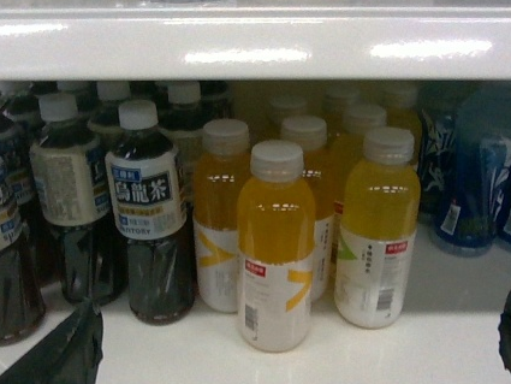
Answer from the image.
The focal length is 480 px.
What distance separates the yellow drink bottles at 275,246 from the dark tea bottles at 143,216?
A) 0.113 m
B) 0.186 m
A
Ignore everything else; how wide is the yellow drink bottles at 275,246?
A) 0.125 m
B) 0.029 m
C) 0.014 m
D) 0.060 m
D
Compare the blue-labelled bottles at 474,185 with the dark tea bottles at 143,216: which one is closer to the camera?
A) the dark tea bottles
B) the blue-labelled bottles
A
